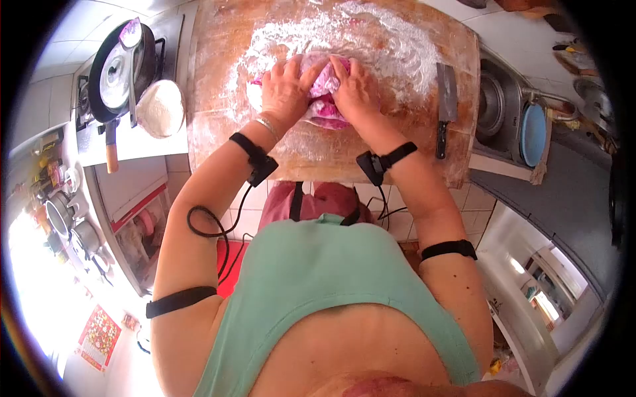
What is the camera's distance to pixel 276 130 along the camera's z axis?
13.88 inches

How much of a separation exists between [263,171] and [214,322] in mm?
294

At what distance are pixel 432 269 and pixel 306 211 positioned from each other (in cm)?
31.0

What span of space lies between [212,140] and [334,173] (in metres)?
0.334

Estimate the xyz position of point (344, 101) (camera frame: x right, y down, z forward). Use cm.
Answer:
(5.5, -19.2, 36.3)

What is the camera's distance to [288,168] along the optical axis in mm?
509

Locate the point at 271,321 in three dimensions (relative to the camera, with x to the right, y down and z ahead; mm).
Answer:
(-43, 119, 169)

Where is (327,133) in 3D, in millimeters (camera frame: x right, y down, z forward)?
(28, -162, 478)

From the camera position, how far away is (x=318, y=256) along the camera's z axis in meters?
0.244

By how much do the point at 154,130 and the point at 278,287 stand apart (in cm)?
53.2

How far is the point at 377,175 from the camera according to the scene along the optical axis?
392 mm

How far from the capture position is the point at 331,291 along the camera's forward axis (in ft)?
0.653

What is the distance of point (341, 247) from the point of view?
266 millimetres

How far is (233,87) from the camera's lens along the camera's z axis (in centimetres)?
40.8

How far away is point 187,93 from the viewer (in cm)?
39.8

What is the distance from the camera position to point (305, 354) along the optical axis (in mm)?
147

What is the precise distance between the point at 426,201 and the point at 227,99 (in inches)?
19.20
